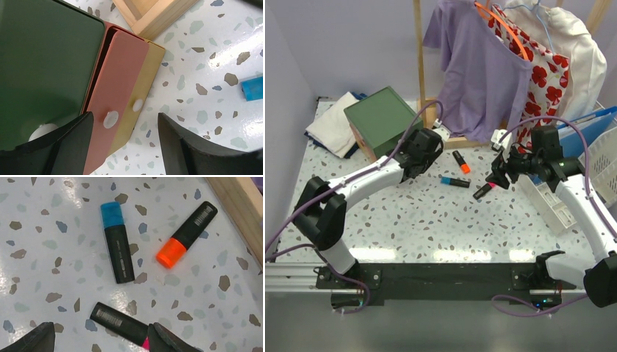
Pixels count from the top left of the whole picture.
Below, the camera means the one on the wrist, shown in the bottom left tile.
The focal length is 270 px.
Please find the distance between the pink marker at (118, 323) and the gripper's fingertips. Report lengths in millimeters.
From the fingertips, the distance to the pink marker at (118, 323) comes to 185 mm.

